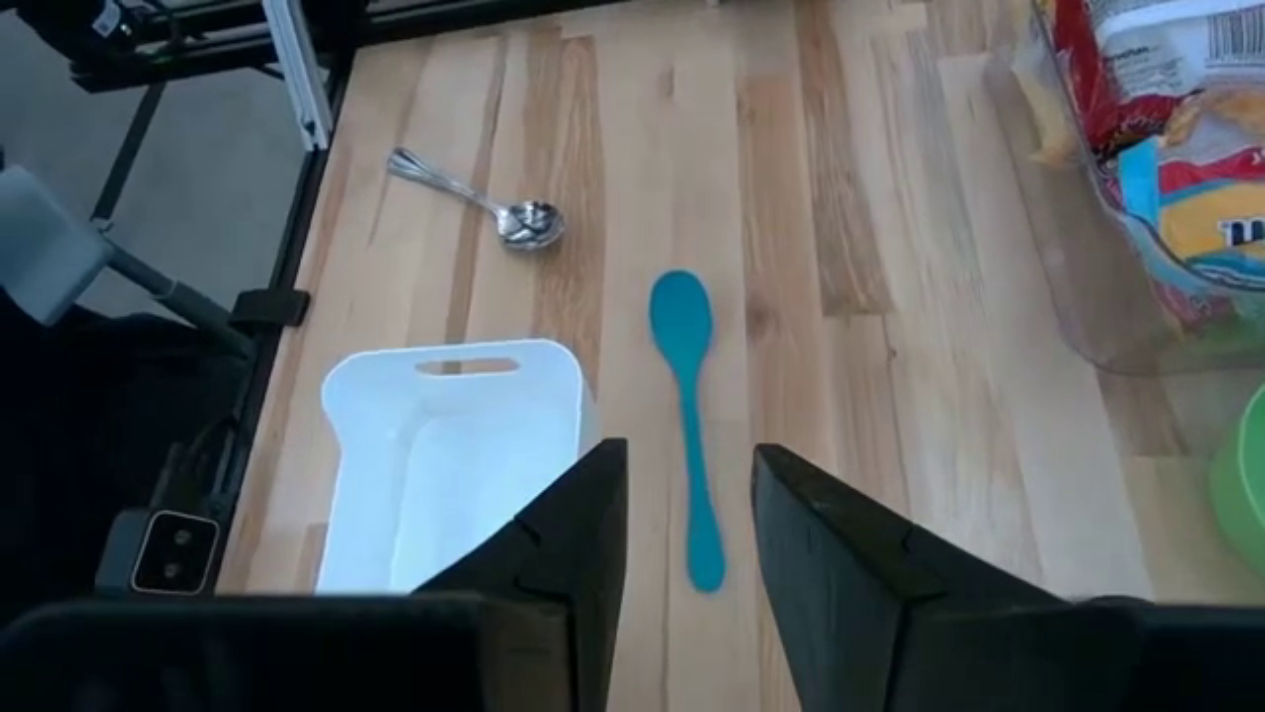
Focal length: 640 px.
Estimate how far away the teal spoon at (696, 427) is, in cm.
35.6
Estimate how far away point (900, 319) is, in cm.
35.9
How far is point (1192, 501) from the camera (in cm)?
29.5
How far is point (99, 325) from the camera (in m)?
0.789
